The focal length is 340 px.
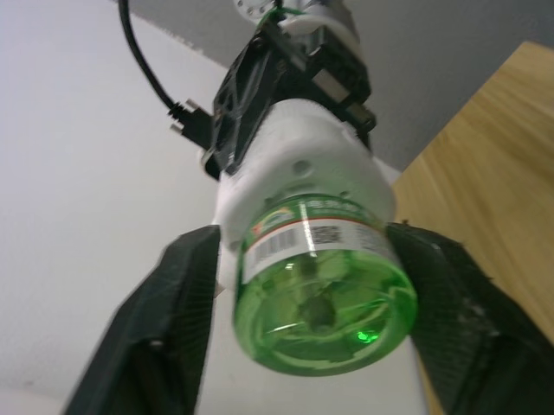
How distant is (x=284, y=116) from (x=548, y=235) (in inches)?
13.80

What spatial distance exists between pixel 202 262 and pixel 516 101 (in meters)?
0.526

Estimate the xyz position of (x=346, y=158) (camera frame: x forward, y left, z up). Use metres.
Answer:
(0.097, -0.020, 0.013)

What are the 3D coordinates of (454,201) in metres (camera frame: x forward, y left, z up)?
(0.476, -0.253, 0.004)

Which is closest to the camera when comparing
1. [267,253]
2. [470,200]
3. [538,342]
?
[538,342]

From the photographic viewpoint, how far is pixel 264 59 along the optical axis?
0.128 m

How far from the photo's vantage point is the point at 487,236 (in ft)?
1.306

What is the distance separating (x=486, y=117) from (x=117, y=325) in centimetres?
56.3

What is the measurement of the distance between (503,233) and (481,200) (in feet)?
0.209

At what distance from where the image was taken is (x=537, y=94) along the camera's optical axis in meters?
0.421

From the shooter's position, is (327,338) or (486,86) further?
(486,86)

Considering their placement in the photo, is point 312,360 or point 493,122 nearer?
point 312,360

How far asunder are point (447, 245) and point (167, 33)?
2.309 feet

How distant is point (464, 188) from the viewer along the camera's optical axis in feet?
1.544

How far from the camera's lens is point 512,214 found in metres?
0.381

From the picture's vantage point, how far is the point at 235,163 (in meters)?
0.112

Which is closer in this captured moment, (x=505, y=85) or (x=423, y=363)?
(x=423, y=363)

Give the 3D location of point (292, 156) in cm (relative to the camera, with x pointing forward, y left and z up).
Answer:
(9.4, -0.5, 1.3)

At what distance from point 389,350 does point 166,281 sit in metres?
0.057

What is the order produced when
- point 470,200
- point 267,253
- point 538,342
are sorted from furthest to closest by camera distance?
1. point 470,200
2. point 267,253
3. point 538,342

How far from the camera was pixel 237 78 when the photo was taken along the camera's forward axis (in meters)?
0.135

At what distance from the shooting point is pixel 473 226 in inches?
16.74

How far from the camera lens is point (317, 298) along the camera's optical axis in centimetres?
8.1
